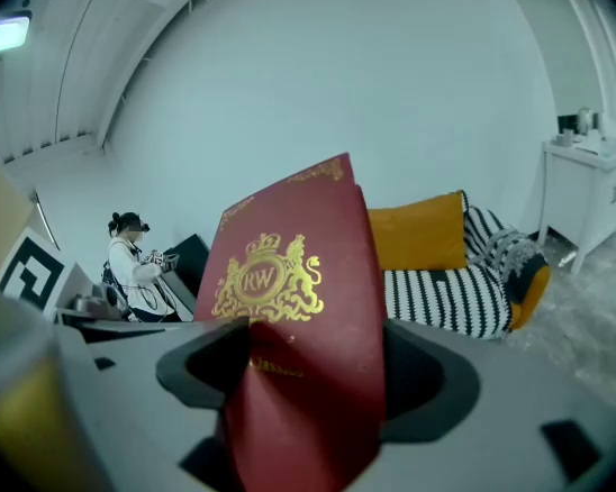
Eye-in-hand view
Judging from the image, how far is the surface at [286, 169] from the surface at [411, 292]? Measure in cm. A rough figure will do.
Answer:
98cm
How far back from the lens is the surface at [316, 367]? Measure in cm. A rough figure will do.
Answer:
9cm
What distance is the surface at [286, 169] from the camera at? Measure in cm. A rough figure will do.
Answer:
98cm
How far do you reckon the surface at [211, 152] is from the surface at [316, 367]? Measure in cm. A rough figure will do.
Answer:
136cm
